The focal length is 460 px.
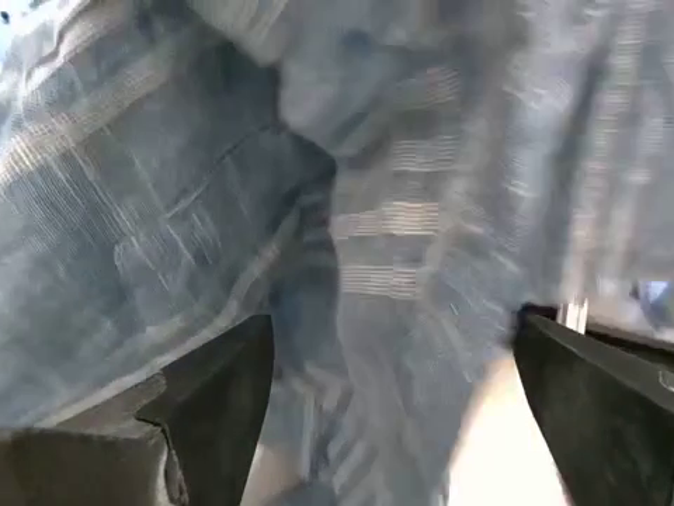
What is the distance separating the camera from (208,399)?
0.071 meters

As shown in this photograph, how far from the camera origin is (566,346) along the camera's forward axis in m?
0.083

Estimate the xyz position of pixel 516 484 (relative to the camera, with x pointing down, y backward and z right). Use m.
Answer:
(0.179, -0.344, 0.139)

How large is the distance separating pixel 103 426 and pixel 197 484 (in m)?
0.018

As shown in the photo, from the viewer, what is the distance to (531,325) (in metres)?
0.096

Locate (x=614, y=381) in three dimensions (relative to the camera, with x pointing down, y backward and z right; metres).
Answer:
(0.020, -0.069, 0.044)

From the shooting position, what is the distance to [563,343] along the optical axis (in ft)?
0.277

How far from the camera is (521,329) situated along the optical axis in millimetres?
100

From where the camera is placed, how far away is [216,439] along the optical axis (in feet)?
0.242

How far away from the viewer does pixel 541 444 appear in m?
0.379

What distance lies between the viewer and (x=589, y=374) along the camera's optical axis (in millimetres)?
75

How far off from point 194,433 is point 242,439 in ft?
0.070

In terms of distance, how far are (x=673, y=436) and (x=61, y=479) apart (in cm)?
7.2

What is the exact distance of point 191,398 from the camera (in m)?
0.066

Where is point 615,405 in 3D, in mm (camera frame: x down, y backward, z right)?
(24, -69, 44)

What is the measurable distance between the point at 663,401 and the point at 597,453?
0.058 feet
